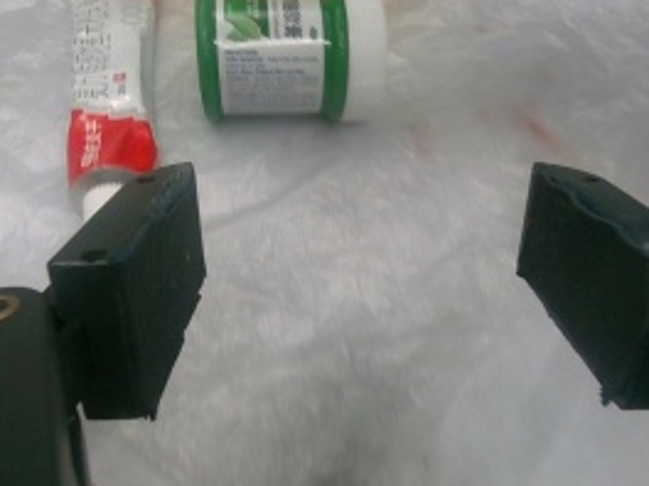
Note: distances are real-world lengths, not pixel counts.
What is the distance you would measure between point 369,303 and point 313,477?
4.6 centimetres

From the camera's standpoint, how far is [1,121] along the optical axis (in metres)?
0.162

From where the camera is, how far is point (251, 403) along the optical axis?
125 mm

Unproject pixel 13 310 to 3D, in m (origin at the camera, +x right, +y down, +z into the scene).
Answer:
(-0.041, 0.009, 0.071)

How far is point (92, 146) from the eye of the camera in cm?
14.5

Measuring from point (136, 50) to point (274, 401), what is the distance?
0.121 metres

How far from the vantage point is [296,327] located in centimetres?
13.6

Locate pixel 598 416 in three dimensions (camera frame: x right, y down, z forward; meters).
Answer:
(0.068, 0.043, 0.131)

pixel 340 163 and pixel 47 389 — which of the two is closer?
pixel 47 389

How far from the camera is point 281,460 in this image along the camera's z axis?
11.8 centimetres

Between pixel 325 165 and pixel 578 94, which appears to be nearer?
pixel 325 165

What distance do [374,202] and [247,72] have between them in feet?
0.175

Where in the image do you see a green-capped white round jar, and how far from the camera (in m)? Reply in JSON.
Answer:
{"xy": [288, 57], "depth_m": 0.152}

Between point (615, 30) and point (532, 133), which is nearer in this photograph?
point (532, 133)

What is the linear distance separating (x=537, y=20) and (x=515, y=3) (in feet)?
0.043

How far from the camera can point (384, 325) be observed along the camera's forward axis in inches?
5.49

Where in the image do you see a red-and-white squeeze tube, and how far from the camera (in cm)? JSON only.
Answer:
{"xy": [109, 94], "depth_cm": 15.9}

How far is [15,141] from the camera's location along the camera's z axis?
0.522 feet

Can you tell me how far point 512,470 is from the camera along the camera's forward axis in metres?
0.122
